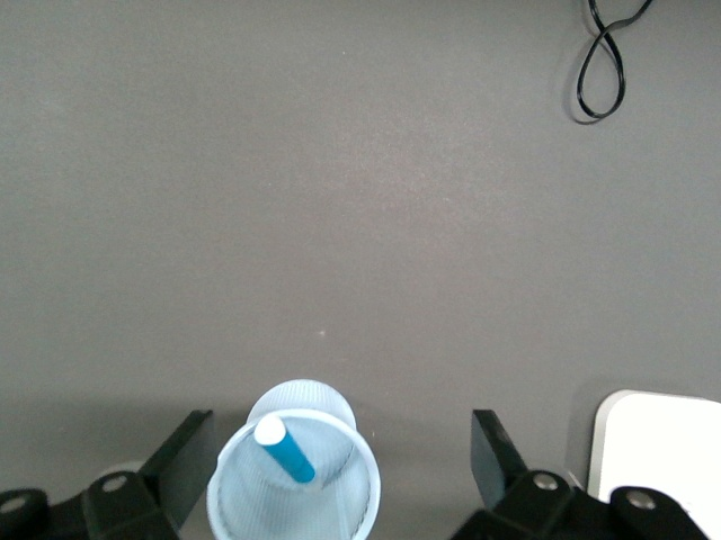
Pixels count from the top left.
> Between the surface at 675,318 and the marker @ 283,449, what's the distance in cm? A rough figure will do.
Approximately 33 cm
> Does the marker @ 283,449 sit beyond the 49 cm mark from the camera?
No
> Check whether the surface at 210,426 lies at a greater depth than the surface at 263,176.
No
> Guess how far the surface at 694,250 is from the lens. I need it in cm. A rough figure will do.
Approximately 36 cm
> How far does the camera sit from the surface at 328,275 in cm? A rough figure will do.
Approximately 32 cm
